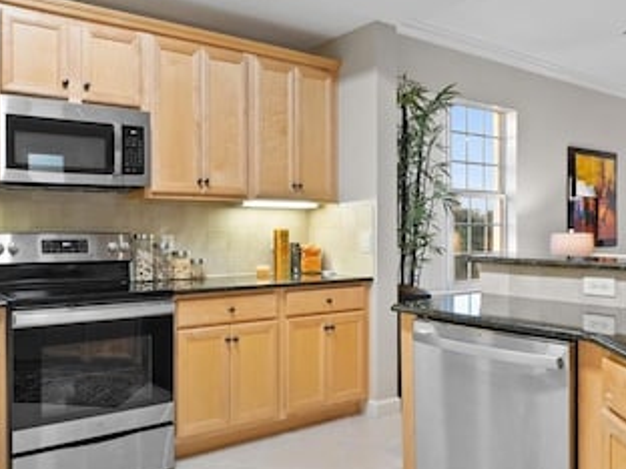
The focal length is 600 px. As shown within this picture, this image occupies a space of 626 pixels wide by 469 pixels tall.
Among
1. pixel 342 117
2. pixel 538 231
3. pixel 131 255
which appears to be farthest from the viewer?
pixel 538 231

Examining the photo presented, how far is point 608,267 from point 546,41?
3245 mm

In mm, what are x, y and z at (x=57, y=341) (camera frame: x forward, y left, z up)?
(2643, 1170, -489)

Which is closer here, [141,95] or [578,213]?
[141,95]

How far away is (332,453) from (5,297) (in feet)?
6.20

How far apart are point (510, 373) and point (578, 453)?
0.30 meters

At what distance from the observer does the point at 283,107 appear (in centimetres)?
386

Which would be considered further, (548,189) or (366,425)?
(548,189)

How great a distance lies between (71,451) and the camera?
2.68m

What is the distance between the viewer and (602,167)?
6533mm

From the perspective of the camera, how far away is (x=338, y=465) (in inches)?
125

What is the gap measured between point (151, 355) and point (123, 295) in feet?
1.18

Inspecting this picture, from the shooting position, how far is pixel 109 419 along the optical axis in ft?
9.22

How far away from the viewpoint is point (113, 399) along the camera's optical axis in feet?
9.34

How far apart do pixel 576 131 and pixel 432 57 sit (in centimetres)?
217

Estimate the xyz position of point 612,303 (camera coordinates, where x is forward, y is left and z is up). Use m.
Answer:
(2.53, -1.18, -0.28)

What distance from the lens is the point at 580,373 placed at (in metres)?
1.99

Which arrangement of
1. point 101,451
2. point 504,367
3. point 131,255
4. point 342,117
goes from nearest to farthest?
point 504,367 < point 101,451 < point 131,255 < point 342,117

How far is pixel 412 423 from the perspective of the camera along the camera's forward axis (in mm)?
2510

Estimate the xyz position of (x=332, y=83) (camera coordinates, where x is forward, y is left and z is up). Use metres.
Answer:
(4.13, -0.11, 1.03)

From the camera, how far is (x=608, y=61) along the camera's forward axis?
5.86 m

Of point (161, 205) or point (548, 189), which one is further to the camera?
point (548, 189)

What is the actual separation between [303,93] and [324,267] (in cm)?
120
